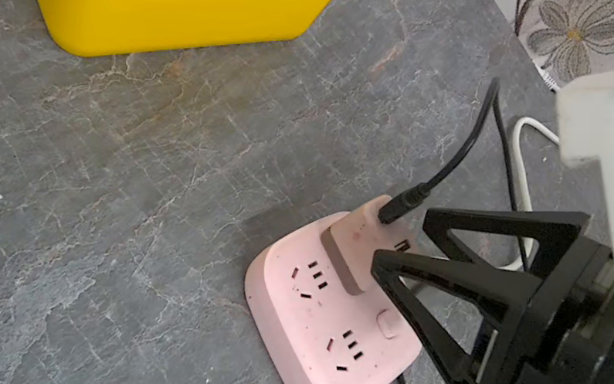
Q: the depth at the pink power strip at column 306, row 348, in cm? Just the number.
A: 28.4
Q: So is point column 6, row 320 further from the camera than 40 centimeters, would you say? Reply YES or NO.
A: NO
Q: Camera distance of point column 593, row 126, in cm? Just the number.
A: 18.4
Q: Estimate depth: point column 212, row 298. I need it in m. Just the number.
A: 0.299
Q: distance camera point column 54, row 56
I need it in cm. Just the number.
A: 30.3
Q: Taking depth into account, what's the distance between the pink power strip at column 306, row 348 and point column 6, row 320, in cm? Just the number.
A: 15.3
